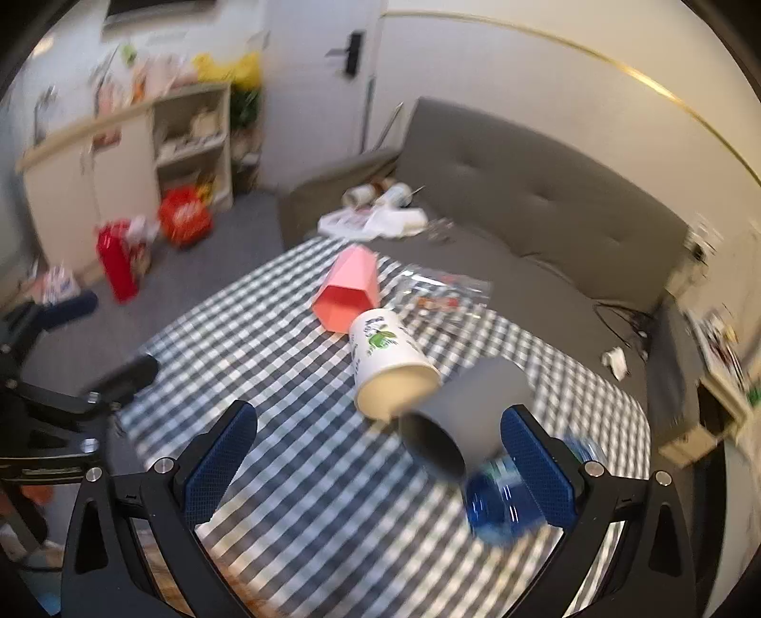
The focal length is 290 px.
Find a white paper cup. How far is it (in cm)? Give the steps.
Location: (395, 376)
Opposite edges: (355, 384), (414, 340)
Apparent span = sqrt((414 - 355)^2 + (384 - 340)^2) = 74 px
Physical span: about 5.8 cm
Depth = focal length * physical span / apparent span = 290 * 5.8 / 74 = 22.7 cm
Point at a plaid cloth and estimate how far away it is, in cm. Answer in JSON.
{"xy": [328, 520], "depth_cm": 17.8}
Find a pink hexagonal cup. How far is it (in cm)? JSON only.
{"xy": [350, 293], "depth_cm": 28.5}
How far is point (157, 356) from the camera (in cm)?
24.5
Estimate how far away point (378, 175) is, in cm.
106.2
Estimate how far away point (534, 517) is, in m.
0.140
